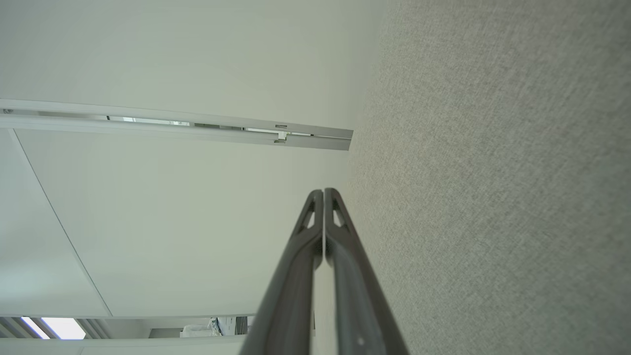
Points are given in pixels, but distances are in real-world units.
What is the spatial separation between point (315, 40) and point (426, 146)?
1.673ft

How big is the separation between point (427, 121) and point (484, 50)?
0.208ft

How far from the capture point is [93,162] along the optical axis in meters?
0.693

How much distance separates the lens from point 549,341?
0.106m

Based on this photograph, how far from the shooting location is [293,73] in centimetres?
62.7

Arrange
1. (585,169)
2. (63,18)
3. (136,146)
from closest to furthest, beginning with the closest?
(585,169) < (63,18) < (136,146)

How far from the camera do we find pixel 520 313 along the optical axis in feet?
0.394

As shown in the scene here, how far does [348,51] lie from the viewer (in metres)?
0.625

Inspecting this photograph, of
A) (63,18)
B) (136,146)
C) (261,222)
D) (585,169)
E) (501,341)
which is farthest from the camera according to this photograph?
(261,222)

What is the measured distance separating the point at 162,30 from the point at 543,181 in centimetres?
71.3

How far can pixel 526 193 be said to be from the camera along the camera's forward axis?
0.398 feet

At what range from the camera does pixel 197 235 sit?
2.865 ft

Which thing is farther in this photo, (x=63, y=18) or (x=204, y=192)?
(x=204, y=192)

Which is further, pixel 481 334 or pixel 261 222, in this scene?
pixel 261 222

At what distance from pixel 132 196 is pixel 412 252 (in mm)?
861

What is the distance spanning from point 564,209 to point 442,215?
7.6 cm

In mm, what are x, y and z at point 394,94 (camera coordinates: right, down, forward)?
(88, -89, 265)

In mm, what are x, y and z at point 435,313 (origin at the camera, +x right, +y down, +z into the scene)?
(90, 102, 177)

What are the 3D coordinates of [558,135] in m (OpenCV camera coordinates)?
(0.113, -0.019, 0.108)

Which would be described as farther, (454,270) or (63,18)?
(63,18)

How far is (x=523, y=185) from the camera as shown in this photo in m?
0.122

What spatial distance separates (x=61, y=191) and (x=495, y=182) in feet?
3.507

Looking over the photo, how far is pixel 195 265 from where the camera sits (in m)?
0.951
